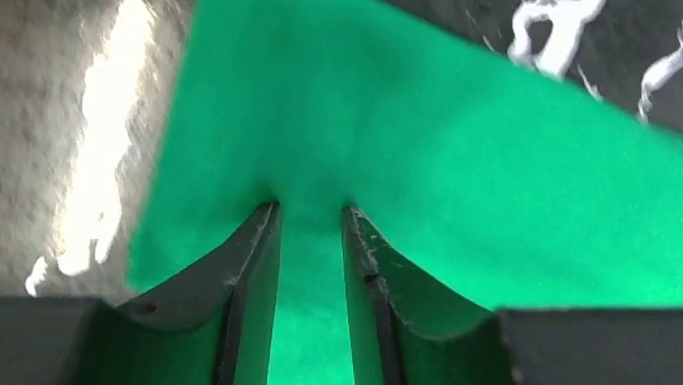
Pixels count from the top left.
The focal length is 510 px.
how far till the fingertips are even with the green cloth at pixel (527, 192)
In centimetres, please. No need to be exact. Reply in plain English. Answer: 1 cm ahead.
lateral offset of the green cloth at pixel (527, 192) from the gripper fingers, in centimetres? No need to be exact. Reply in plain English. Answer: Maybe 7 cm right.
